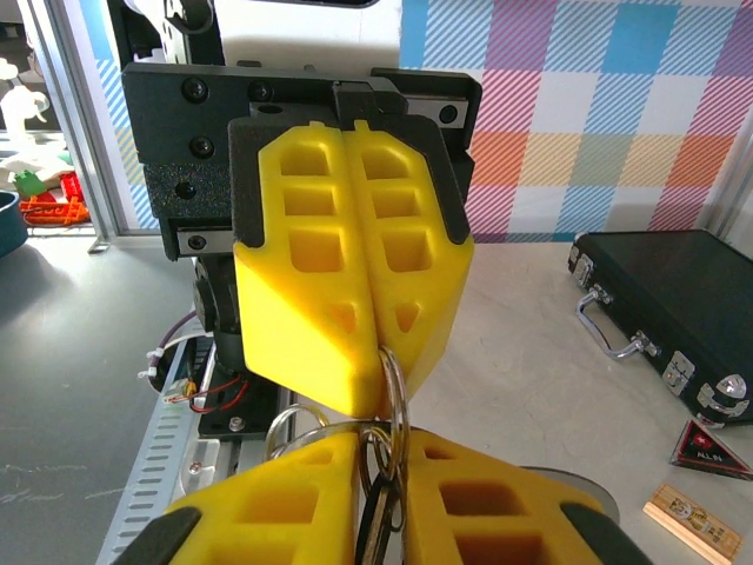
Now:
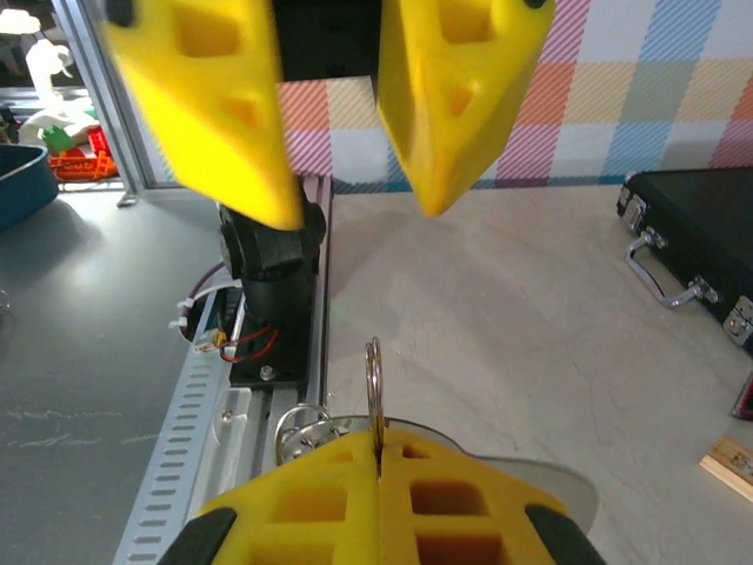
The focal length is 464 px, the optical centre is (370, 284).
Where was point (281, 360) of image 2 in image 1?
[250, 411]
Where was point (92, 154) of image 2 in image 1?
[63, 199]
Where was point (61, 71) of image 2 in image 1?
[36, 116]
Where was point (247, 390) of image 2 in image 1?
[216, 441]
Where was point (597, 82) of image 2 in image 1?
[548, 150]
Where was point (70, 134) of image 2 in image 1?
[41, 179]
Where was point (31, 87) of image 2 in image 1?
[3, 130]
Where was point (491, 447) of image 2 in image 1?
hidden
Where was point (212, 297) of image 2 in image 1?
[182, 346]
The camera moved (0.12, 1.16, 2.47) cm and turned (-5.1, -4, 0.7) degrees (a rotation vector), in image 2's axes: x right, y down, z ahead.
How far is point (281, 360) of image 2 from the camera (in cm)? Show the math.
Match in image 1: (250, 411)
Lens distortion: small
Without the rotation = (250, 411) rotated by (5.1, 4, -0.7) degrees = (287, 367)
Parallax in y = 367 - 360 = 7 px, too small to triangulate
Estimated depth ≈ 42.2 cm
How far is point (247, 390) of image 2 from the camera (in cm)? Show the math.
Match in image 1: (216, 441)
Lens distortion: small
Without the rotation = (216, 441) rotated by (5.1, 4, -0.7) degrees = (256, 395)
Parallax in x = 256 - 247 = 9 px, too small to triangulate
Estimated depth ≈ 40.8 cm
